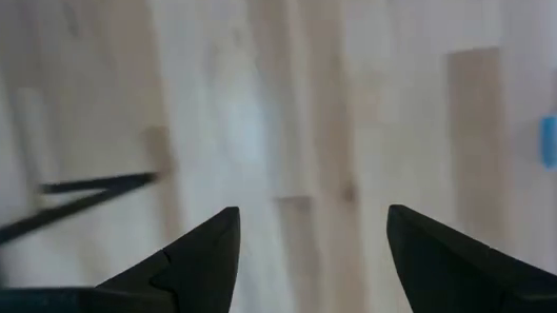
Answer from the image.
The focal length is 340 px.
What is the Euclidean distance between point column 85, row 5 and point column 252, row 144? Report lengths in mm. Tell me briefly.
Around 211 mm, point to point.

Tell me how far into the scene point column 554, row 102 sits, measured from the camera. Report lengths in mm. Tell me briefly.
The camera is 296 mm from point column 554, row 102.

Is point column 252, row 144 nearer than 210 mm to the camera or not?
no

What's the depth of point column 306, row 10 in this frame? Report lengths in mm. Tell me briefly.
I'd estimate 310 mm.

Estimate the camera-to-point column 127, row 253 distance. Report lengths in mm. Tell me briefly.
364 mm from the camera.

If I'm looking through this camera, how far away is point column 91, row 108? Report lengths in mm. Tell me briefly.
Point column 91, row 108 sits about 346 mm away.

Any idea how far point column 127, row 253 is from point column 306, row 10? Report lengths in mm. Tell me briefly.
Around 307 mm.

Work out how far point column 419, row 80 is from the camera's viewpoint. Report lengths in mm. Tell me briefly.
307 mm or so.

